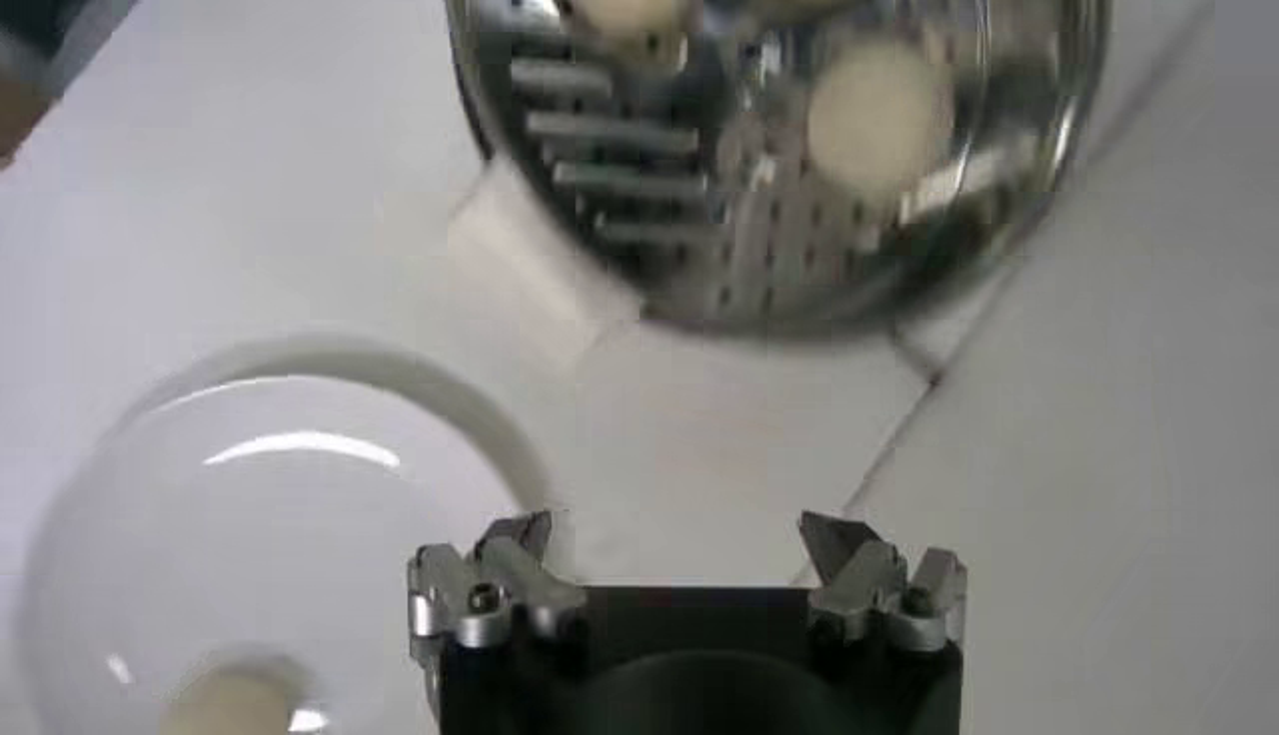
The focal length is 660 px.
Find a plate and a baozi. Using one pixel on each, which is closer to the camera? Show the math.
Plate: at (260, 500), depth ≈ 43.4 cm
Baozi: at (876, 110), depth ≈ 31.3 cm
Compare the depths: 31.3 < 43.4
Closer to the camera: baozi
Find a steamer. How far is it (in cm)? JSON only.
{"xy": [800, 220], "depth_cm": 35.3}
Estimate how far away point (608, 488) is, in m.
0.491
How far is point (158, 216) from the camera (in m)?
0.409
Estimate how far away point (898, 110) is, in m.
0.311
